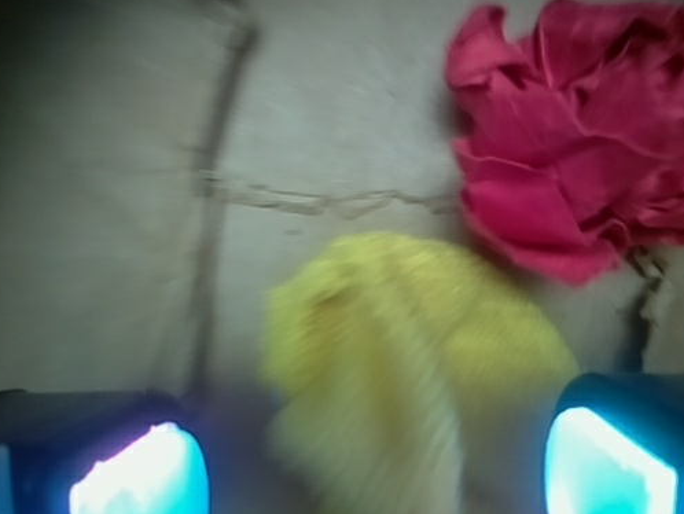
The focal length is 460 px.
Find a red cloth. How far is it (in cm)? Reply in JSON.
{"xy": [621, 132], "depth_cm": 6.5}
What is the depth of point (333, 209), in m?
0.10
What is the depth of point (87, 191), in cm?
10.3
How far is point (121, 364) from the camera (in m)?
0.10
